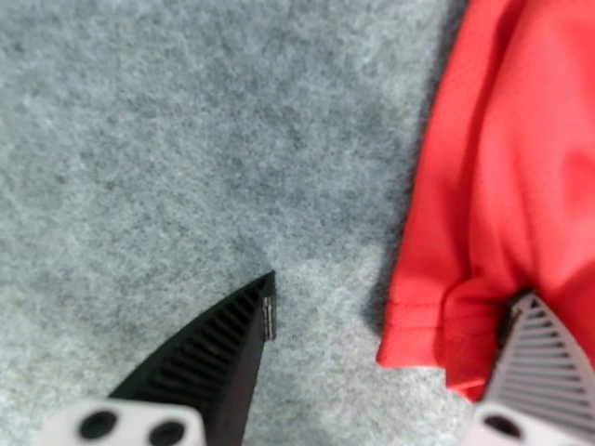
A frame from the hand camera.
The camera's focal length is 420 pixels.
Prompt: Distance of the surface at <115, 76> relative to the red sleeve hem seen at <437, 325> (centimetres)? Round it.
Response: 12 cm.

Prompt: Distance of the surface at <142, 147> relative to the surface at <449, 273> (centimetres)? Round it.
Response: 10 cm.

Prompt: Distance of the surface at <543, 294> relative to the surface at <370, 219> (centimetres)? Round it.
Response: 5 cm.

